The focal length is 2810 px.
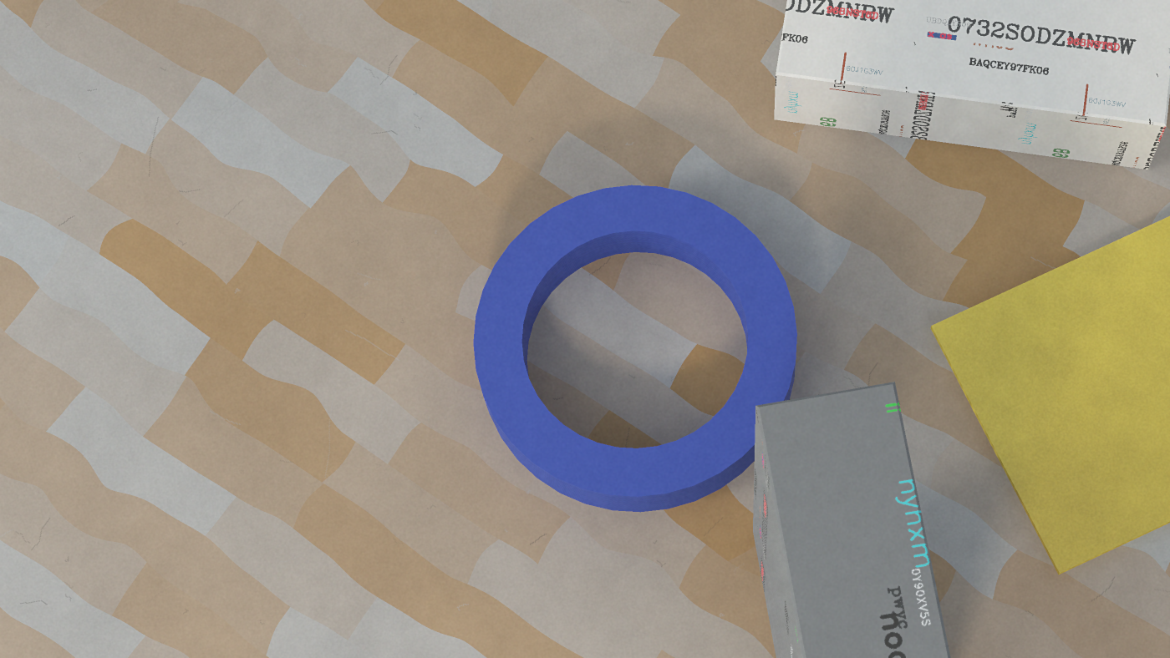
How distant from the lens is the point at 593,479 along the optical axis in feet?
3.056

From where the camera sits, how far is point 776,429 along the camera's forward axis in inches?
30.76

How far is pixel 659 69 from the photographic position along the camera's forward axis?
996 mm

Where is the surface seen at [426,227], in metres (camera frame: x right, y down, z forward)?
(-0.055, -0.036, 0.984)

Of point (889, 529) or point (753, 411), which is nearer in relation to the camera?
point (889, 529)

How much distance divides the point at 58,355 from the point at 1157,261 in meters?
0.381

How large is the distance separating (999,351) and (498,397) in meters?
0.172

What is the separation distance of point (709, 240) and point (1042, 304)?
0.116 m

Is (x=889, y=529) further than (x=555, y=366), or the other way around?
(x=555, y=366)

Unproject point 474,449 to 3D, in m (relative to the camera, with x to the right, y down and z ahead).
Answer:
(-0.038, 0.041, 0.961)

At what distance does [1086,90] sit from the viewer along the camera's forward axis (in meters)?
0.938

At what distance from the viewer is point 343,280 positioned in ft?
3.217

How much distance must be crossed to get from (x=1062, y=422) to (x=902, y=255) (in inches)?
3.15

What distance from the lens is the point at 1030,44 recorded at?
943 mm

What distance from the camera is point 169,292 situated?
98.3 centimetres

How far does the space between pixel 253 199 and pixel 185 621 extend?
0.151 m

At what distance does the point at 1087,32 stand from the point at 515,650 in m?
0.282

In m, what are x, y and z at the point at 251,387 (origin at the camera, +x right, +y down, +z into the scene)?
(-0.115, 0.020, 0.972)

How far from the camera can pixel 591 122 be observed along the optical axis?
0.992 metres

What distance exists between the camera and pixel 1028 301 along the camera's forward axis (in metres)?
0.962

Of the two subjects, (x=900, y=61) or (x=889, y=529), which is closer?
(x=889, y=529)
